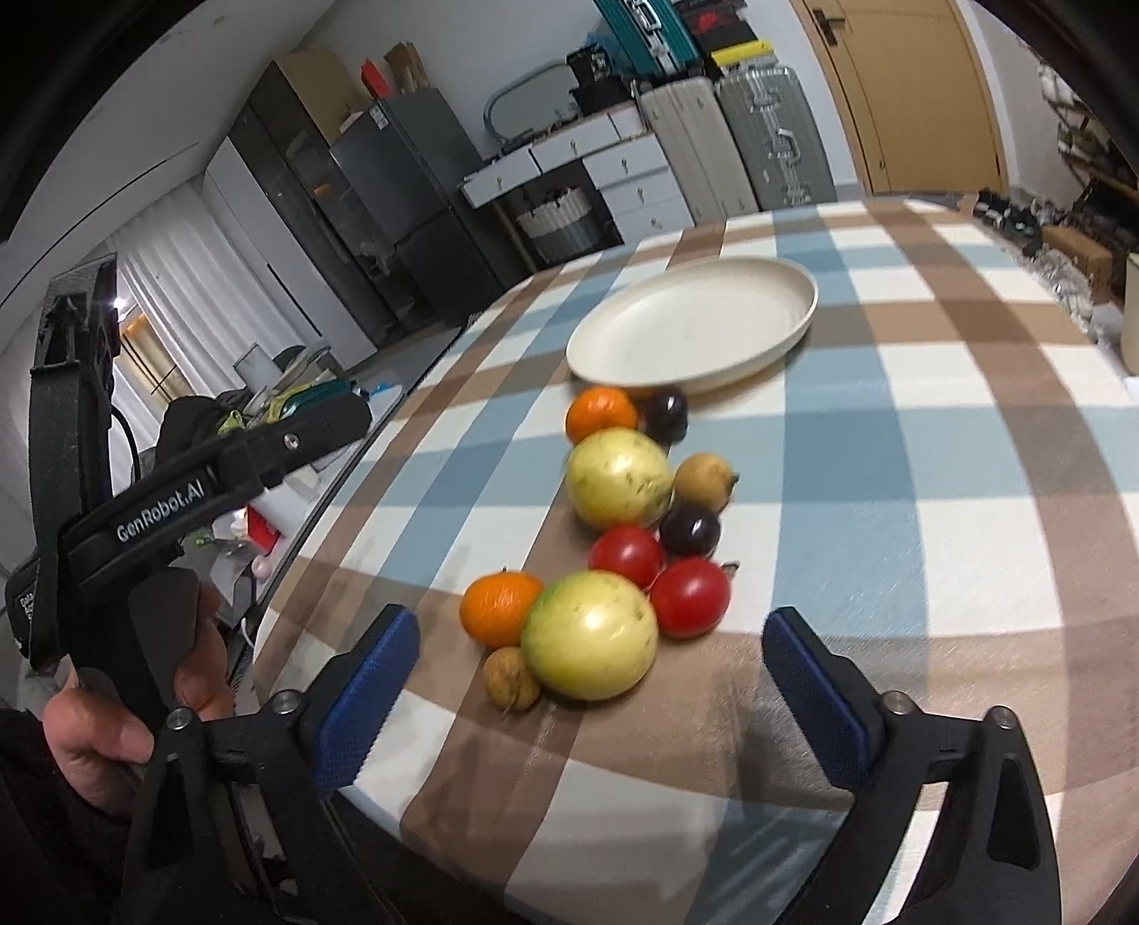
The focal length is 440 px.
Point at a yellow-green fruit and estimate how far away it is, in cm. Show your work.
Pixel: (618, 479)
Edges: (566, 483), (670, 473)
Size in pixels = √((670 - 566)² + (483 - 473)²) = 104 px
True size ≈ 4.7 cm
Distance from the camera = focal length × true size / size in pixels = 440 × 4.7 / 104 = 19.9 cm
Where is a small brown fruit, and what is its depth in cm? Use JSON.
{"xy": [512, 685], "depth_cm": 16.3}
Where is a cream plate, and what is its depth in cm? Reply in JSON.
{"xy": [702, 326], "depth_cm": 31.8}
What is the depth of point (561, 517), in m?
0.25
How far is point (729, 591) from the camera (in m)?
0.16
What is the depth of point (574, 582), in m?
0.15
